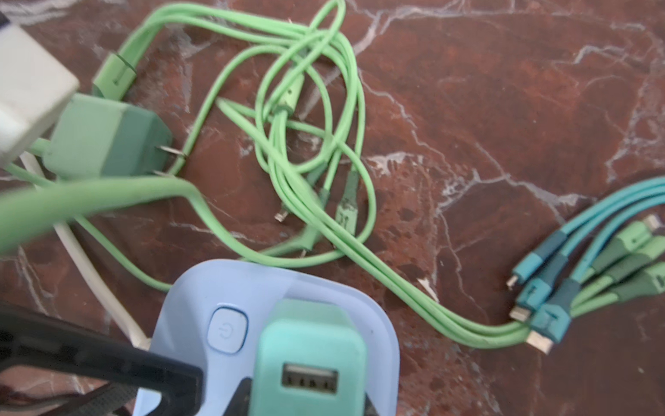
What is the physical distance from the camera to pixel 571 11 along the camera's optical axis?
19.9cm

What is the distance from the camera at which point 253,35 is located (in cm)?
17.7

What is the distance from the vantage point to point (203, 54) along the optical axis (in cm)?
17.6

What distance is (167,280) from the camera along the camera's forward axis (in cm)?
14.2

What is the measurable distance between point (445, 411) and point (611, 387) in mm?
76

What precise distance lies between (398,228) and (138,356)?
125 mm

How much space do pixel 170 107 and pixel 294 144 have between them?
7.7cm

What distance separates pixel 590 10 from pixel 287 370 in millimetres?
253

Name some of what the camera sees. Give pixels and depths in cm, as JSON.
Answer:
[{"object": "spare green plug", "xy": [103, 140], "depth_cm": 13.1}, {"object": "teal charger plug", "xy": [309, 346], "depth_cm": 6.5}]

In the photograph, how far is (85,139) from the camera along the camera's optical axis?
0.430ft

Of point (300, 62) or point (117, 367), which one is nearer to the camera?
point (117, 367)

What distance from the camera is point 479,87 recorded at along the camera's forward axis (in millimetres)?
182

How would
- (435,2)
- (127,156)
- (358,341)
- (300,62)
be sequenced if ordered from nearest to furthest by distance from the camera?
(358,341) < (127,156) < (300,62) < (435,2)

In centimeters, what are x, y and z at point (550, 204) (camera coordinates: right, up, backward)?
(11.1, 0.1, -16.8)

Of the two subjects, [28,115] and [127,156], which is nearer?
[28,115]

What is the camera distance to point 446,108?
0.583ft

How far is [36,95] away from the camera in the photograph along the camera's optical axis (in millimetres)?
78

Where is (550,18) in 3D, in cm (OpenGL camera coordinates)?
(12.6, 10.3, -19.7)
